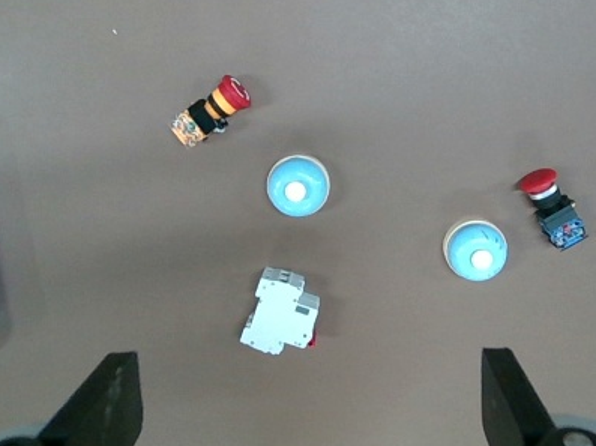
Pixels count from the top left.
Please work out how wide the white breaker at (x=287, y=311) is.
0.059 m wide.
